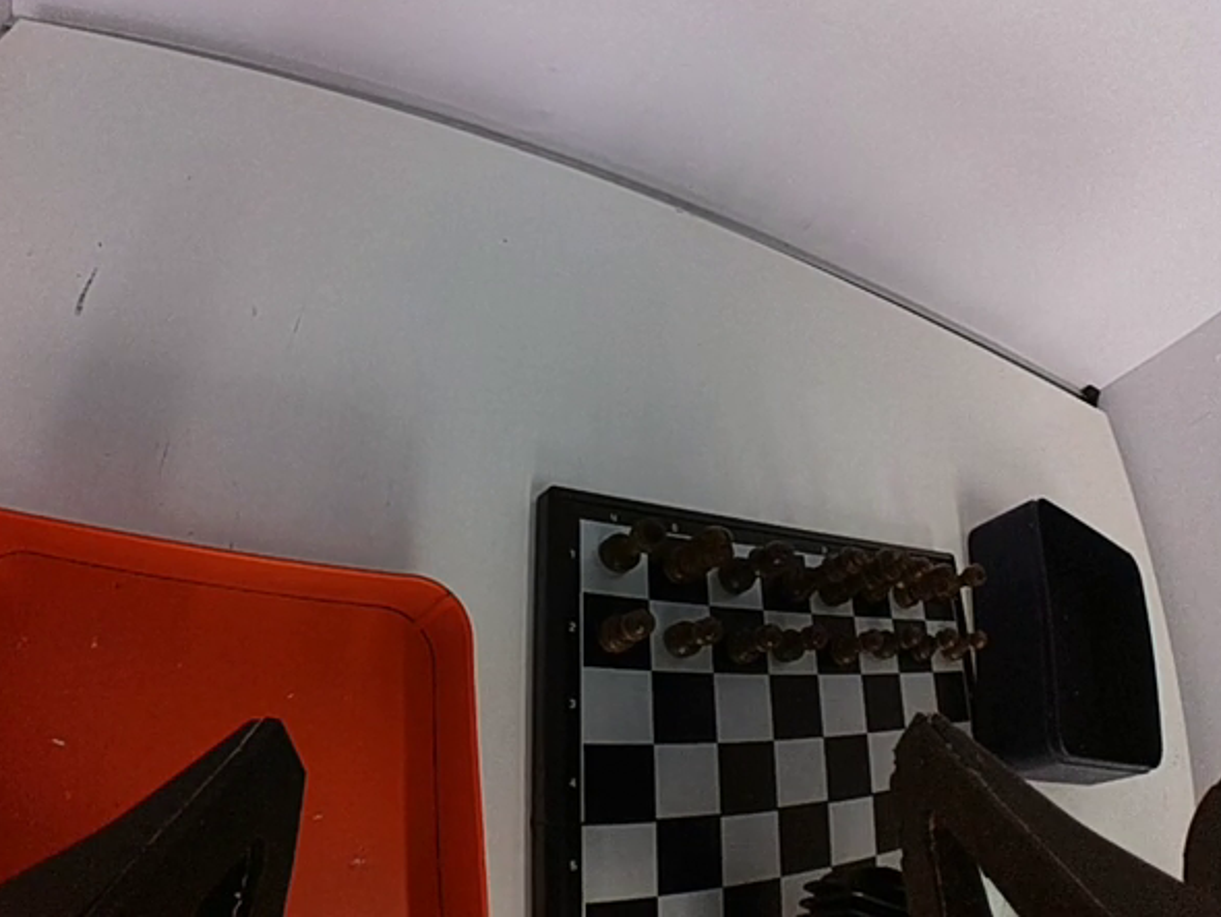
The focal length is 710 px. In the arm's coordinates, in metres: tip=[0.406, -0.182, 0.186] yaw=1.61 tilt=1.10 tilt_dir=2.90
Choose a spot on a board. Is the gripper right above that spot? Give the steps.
Board: pixel (704, 783)
Where the gripper would land: (364, 788)
Offset right in the image ≈ 0.136 m
Offset up in the image ≈ 0.008 m
Image right, in the arm's axes = (cos(yaw), sin(yaw)) = (cos(1.61), sin(1.61)) = (-0.039, 0.999)
Image up, in the arm's axes = (-sin(yaw), cos(yaw)) = (-0.999, -0.039)
Move = offset right × image right + offset up × image up = 0.136 × (-0.039, 0.999) + 0.008 × (-0.999, -0.039) = (-0.013, 0.136) m
Goal = tip + move = (0.406, -0.182) + (-0.013, 0.136) = (0.393, -0.046) m
Distance to move = √((-0.013)² + 0.136²) = 0.137 m
Lined up (within 0.02 m)? 0.137 ≥ 0.02, so no
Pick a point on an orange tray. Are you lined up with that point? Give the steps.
Orange tray: pixel (110, 653)
Where the gripper would land: (364, 788)
Offset right in the image ≈ -0.101 m
Offset up in the image ≈ 0.031 m
Image right, in the arm's axes = (cos(yaw), sin(yaw)) = (cos(1.61), sin(1.61)) = (-0.039, 0.999)
Image up, in the arm's axes = (-sin(yaw), cos(yaw)) = (-0.999, -0.039)
Move = offset right × image right + offset up × image up = -0.101 × (-0.039, 0.999) + 0.031 × (-0.999, -0.039) = (-0.027, -0.102) m
Goal = tip + move = (0.406, -0.182) + (-0.027, -0.102) = (0.379, -0.284) m
Distance to move = √((-0.027)² + (-0.102)²) = 0.106 m
Lined up (within 0.02 m)? 0.106 ≥ 0.02, so no
